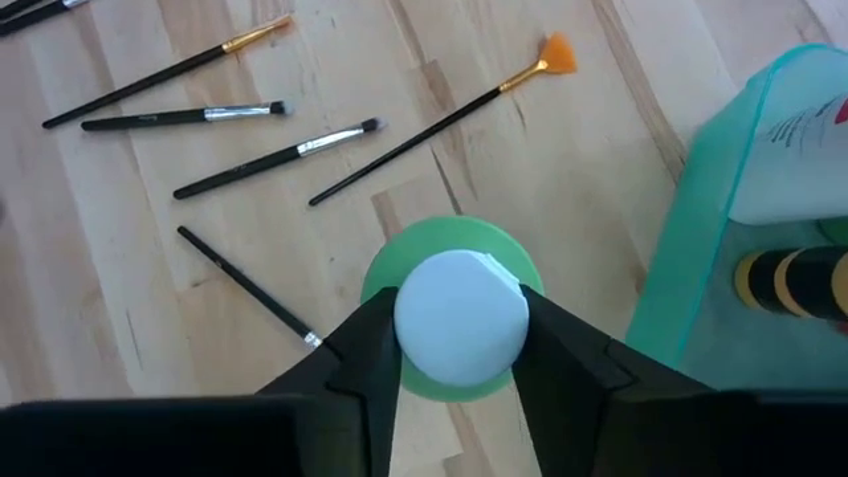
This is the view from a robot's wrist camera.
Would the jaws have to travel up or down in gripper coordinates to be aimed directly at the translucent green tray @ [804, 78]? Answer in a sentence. Move up.
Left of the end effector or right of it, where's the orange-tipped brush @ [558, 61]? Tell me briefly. Right, judging by the image.
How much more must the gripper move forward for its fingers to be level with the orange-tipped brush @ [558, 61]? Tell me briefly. 17 centimetres in the pointing direction.
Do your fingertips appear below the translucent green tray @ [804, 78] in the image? Yes.
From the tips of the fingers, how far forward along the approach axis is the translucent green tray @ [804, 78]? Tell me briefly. About 10 centimetres along the axis.
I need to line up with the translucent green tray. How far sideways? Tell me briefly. Approximately 15 centimetres right.
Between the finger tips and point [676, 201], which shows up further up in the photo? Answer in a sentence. In the photo, point [676, 201] appears further up.
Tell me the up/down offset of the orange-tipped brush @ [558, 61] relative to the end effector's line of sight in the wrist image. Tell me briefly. 6 centimetres up in the tool frame.
